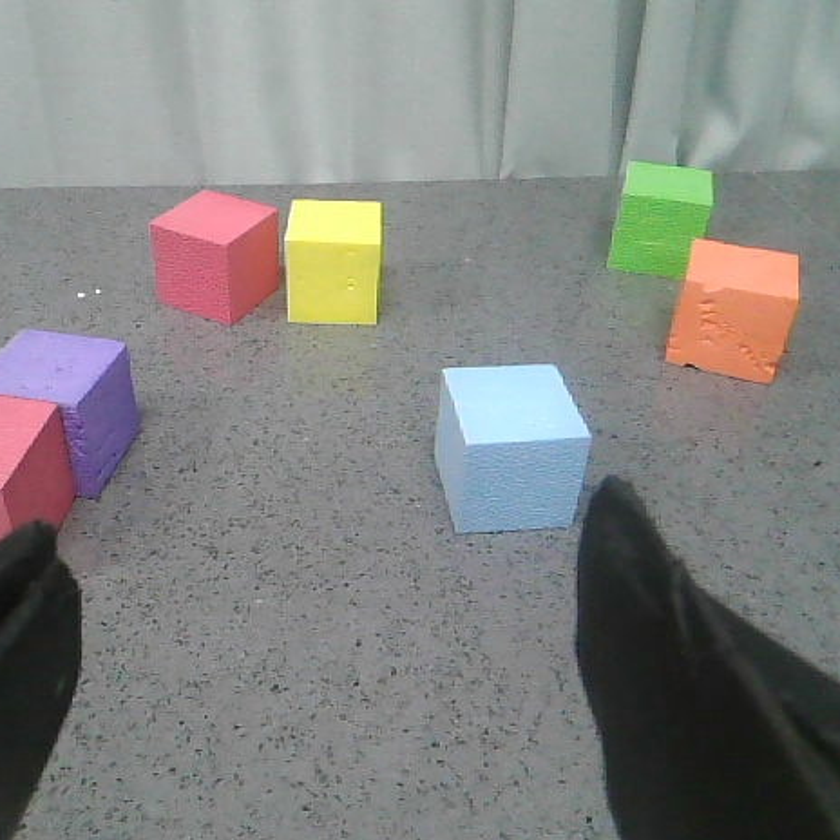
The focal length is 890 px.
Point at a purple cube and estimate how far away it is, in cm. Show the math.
Location: (80, 372)
Opposite edges: (14, 337), (128, 445)
Apparent size = sqrt((128 - 14)**2 + (445 - 337)**2) = 157 px
True size ~ 8.1 cm
Distance from the camera = focal length * true size / apparent size = 890 * 8.1 / 157 = 45.9 cm
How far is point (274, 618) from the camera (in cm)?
39.6
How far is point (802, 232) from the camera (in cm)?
71.7
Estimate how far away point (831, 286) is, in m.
0.644
